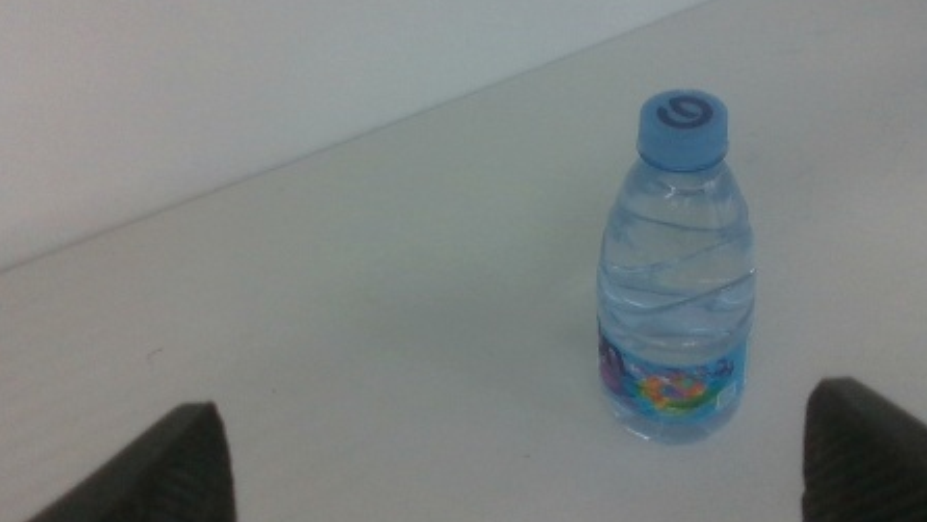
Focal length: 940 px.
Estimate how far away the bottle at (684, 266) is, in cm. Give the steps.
Real span ≈ 5.9 cm
Endpoints: (599, 266), (753, 266)
Span in pixels = 753 − 599 = 154 px
Distance from the camera = focal length × real span ÷ span in pixels = 940 × 5.9 ÷ 154 = 36.0 cm
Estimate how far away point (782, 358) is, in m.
0.449
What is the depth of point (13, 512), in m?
0.424
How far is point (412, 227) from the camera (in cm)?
55.2
